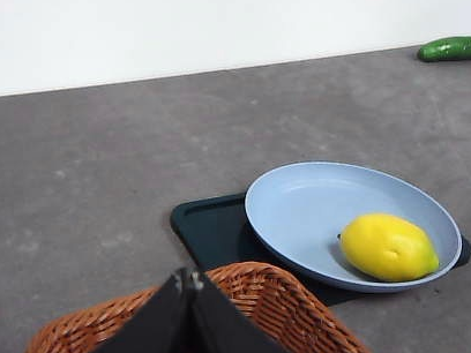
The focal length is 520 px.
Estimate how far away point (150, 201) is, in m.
0.565
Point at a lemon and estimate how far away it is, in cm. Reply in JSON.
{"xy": [383, 245], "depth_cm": 44.3}
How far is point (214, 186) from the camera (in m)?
0.599
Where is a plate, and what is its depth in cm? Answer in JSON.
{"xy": [299, 204], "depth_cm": 56.7}
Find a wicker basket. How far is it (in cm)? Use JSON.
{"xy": [266, 293], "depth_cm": 39.0}
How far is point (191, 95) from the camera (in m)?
0.809
